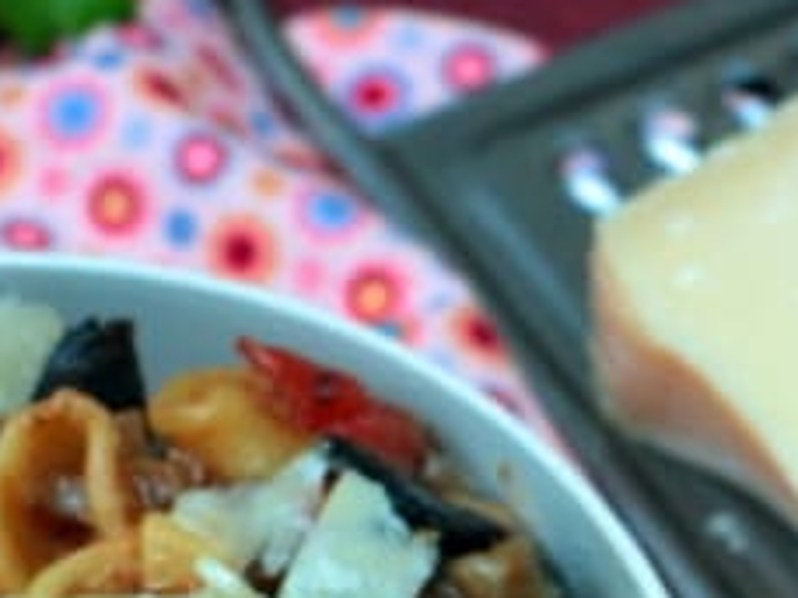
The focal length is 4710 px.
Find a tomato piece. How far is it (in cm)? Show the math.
Location: (337, 403)
Edges: (236, 344), (425, 452)
Apparent size = √((425 - 236)² + (452 - 344)²) = 218 px
Physical size ≈ 2.3 cm
Depth = focal length × physical size / apparent size = 4710 × 2.3 / 218 = 49.7 cm
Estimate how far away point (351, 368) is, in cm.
50.5
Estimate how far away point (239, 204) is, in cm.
56.7
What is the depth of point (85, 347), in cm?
49.4
